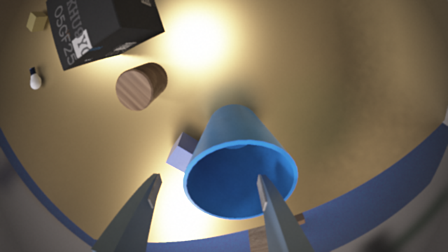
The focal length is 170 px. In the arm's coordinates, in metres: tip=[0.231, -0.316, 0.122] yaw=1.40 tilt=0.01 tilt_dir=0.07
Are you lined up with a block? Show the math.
Block: at (182, 152)
Spot straight below the gripper: (212, 127)
Error right in the image ≈ -0.033 m
Error up in the image ≈ -0.017 m
Image right, in the arm's axes = (cos(yaw), sin(yaw)) = (cos(1.40), sin(1.40)) = (0.170, 0.985)
Image up, in the arm's axes = (-sin(yaw), cos(yaw)) = (-0.985, 0.170)
Move = error right · image right + error up · image up = -0.033 · (0.170, 0.985) + (-0.017) · (-0.985, 0.170) = (0.011, -0.035) m
Target = tip + move = (0.231, -0.316) + (0.011, -0.035) = (0.242, -0.351) m
Length of the move = √(0.011² + (-0.035)²) = 0.037 m
Lined up (within 0.02 m)? 0.037 ≥ 0.02, so no
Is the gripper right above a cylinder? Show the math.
Cylinder: at (140, 85)
Spot straight below the gripper: (212, 127)
Error right in the image ≈ -0.059 m
Error up in the image ≈ 0.063 m
Image right, in the arm's axes = (cos(yaw), sin(yaw)) = (cos(1.40), sin(1.40)) = (0.170, 0.985)
Image up, in the arm's axes = (-sin(yaw), cos(yaw)) = (-0.985, 0.170)
Move = error right · image right + error up · image up = -0.059 · (0.170, 0.985) + 0.063 · (-0.985, 0.170) = (-0.072, -0.047) m
Target = tip + move = (0.231, -0.316) + (-0.072, -0.047) = (0.159, -0.363) m
Length of the move = √((-0.072)² + (-0.047)²) = 0.086 m
Lined up (within 0.02 m)? 0.086 ≥ 0.02, so no
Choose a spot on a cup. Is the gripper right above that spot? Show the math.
Cup: at (236, 165)
Spot straight below the gripper: (212, 127)
Error right in the image ≈ 0.027 m
Error up in the image ≈ -0.034 m
Image right, in the arm's axes = (cos(yaw), sin(yaw)) = (cos(1.40), sin(1.40)) = (0.170, 0.985)
Image up, in the arm's axes = (-sin(yaw), cos(yaw)) = (-0.985, 0.170)
Move = error right · image right + error up · image up = 0.027 · (0.170, 0.985) + (-0.034) · (-0.985, 0.170) = (0.038, 0.021) m
Target = tip + move = (0.231, -0.316) + (0.038, 0.021) = (0.269, -0.295) m
Length of the move = √(0.038² + 0.021²) = 0.043 m
Lined up (within 0.02 m)? 0.043 ≥ 0.02, so no
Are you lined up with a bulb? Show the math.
Bulb: at (35, 80)
Spot straight below the gripper: (212, 127)
Error right in the image ≈ -0.282 m
Error up in the image ≈ 0.088 m
Image right, in the arm's axes = (cos(yaw), sin(yaw)) = (cos(1.40), sin(1.40)) = (0.170, 0.985)
Image up, in the arm's axes = (-sin(yaw), cos(yaw)) = (-0.985, 0.170)
Move = error right · image right + error up · image up = -0.282 · (0.170, 0.985) + 0.088 · (-0.985, 0.170) = (-0.135, -0.263) m
Target = tip + move = (0.231, -0.316) + (-0.135, -0.263) = (0.096, -0.579) m
Length of the move = √((-0.135)² + (-0.263)²) = 0.296 m
Lined up (within 0.02 m)? 0.296 ≥ 0.02, so no
